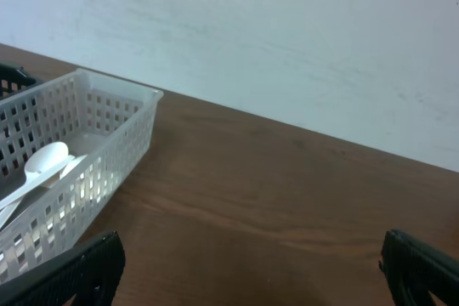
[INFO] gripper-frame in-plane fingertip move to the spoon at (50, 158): Left: 8.9 inches and down: 2.6 inches.
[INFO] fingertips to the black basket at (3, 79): Left: 11.7 inches, up: 0.5 inches and forward: 10.4 inches.
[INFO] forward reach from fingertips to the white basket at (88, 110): 11.7 inches.
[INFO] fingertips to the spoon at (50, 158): 12.3 inches.
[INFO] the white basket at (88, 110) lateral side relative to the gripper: Left.
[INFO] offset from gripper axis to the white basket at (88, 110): Left: 8.8 inches and down: 1.4 inches.
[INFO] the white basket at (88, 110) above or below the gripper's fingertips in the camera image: Above.
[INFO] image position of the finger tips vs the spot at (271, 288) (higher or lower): Higher.
